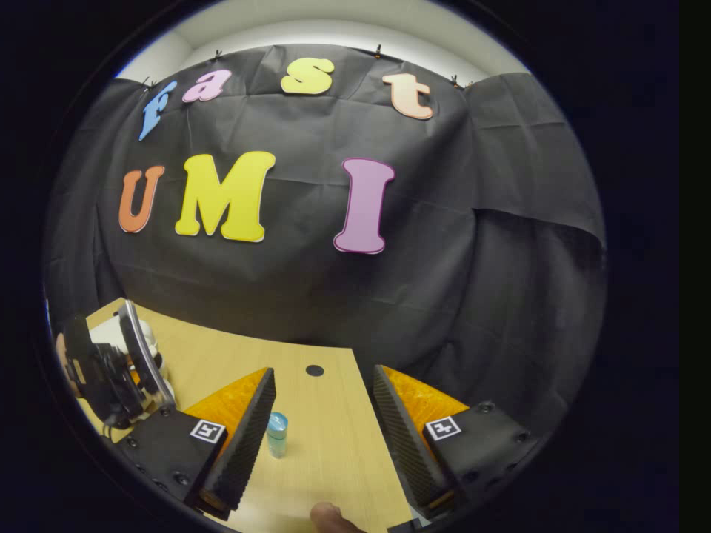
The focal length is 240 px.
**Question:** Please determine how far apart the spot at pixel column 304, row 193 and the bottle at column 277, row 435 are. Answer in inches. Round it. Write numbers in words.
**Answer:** Twenty-six inches

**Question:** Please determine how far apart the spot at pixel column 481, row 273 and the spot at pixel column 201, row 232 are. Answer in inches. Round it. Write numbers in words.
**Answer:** Thirty-seven inches

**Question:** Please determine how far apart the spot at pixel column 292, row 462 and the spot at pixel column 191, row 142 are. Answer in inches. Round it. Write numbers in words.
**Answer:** Forty-three inches

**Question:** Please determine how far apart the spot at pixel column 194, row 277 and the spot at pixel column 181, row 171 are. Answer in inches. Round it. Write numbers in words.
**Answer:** Seventeen inches

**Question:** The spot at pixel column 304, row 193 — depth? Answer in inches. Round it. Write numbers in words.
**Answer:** Twenty-six inches

